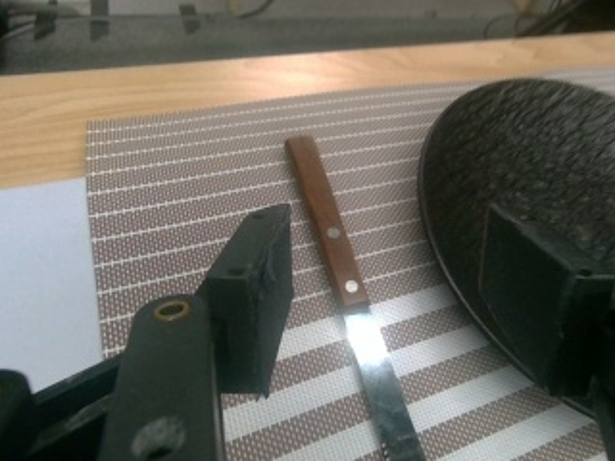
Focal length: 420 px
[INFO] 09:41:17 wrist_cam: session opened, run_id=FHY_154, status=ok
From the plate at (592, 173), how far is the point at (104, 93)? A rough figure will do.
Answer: 30 centimetres
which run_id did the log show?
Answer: FHY_154
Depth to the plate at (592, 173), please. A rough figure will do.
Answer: 24 centimetres
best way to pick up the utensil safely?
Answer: Grip the handle, avoid the blade.
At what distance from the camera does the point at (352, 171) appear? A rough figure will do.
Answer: 23 centimetres
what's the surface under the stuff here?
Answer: A striped brown and white woven mat on a light wood table.
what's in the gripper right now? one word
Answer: Nothing
